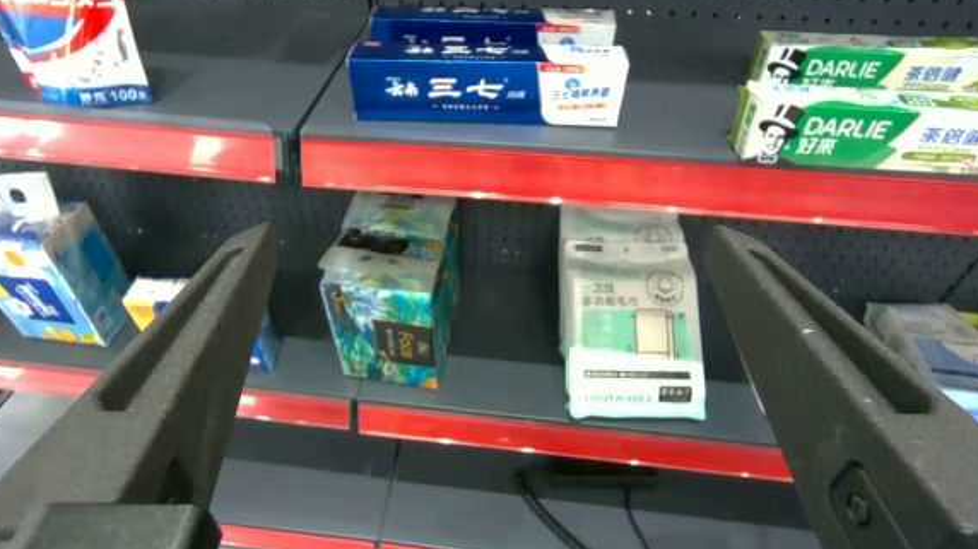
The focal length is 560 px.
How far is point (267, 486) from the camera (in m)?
0.996
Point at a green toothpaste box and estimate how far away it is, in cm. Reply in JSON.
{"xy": [804, 127], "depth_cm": 42.5}
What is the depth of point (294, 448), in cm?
105.5
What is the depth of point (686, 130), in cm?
47.6
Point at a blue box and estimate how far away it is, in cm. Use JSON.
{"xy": [45, 265], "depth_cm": 69.4}
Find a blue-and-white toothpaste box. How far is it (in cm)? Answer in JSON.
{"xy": [402, 24], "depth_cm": 52.7}
